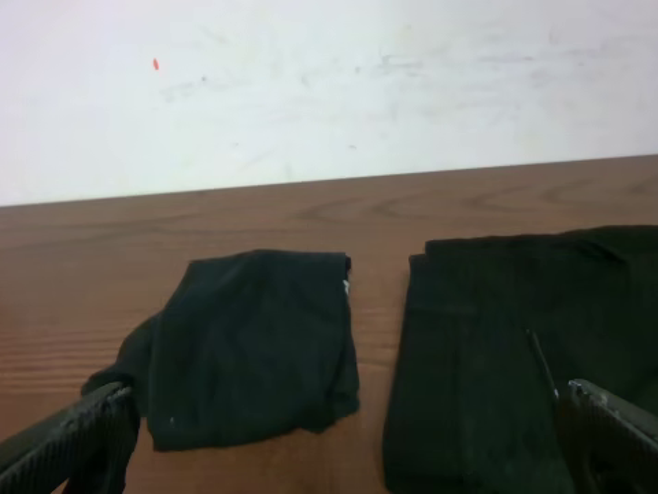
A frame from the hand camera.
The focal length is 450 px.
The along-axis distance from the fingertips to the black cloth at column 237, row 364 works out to 16 centimeters.
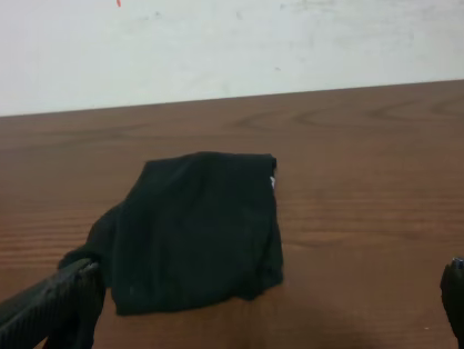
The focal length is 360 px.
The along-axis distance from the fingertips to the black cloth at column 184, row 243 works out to 16 centimeters.
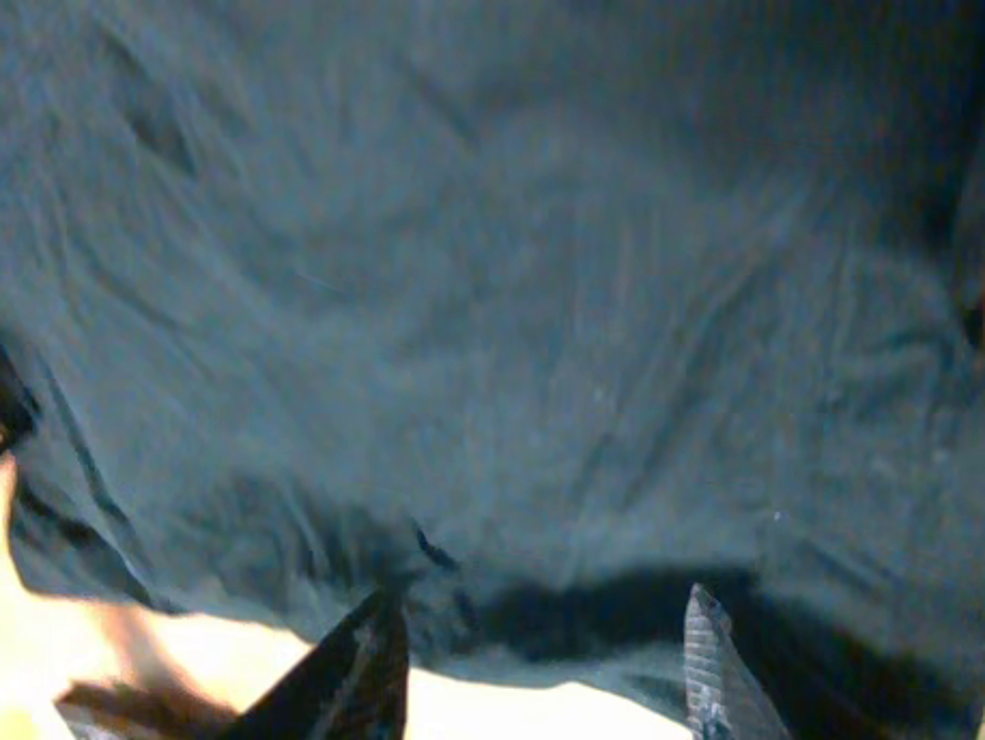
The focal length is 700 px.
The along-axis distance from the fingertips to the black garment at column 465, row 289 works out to 12 centimeters.
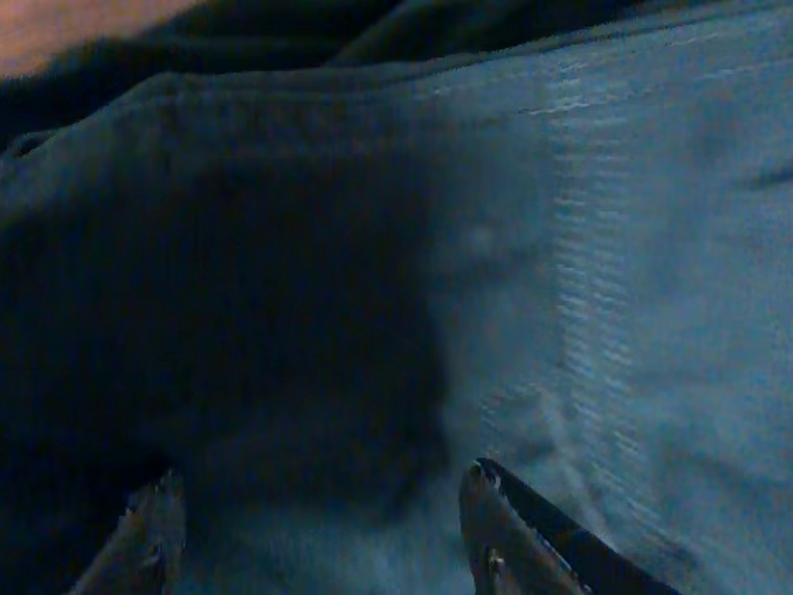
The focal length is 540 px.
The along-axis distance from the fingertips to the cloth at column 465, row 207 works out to 7 centimeters.
